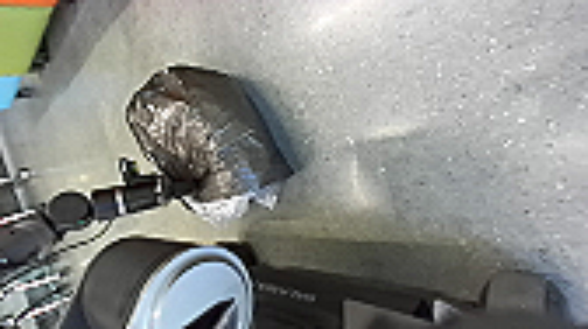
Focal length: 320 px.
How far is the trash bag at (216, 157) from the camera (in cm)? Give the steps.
Physical size ≈ 28.3 cm
Endpoints: (162, 75), (247, 203)
Size in pixels = √((247 - 162)² + (203 - 75)²) = 154 px
Depth = focal length × physical size / size in pixels = 320 × 28.3 / 154 = 58.8 cm
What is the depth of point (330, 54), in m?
0.512
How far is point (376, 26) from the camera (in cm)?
45.6
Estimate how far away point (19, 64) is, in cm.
123.8
